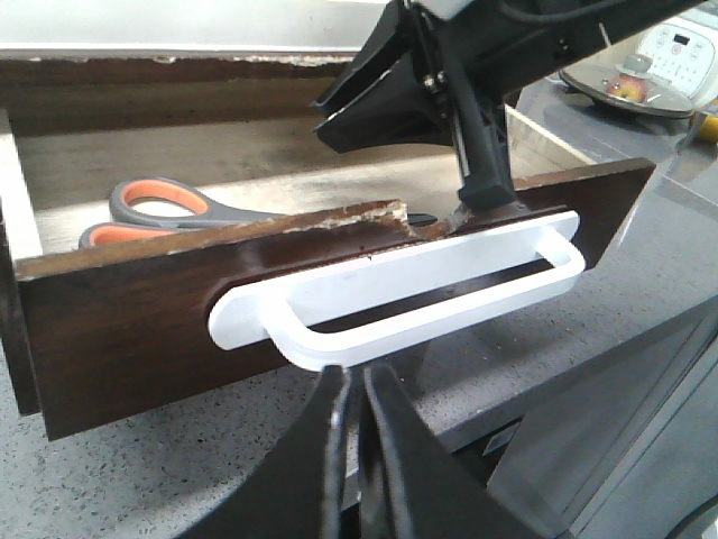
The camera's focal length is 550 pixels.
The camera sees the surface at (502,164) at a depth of 23.7 centimetres.
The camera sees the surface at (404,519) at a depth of 6.1 centimetres.
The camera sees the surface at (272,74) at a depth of 28.8 centimetres.
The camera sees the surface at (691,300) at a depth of 54.0 centimetres.
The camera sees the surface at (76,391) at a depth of 18.8 centimetres.
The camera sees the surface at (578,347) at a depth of 45.2 centimetres.
